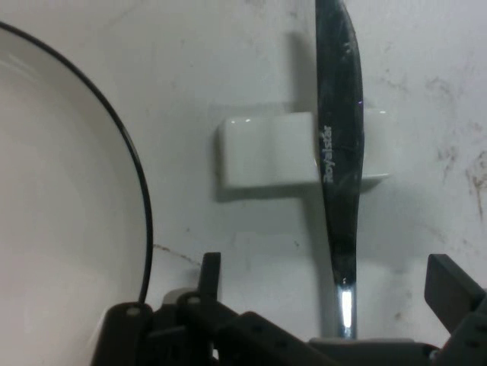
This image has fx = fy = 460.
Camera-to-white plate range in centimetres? 19.8 centimeters.
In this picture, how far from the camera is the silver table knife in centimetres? 18.5 centimeters.
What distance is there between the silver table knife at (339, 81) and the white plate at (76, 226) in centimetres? 12.6 centimeters.
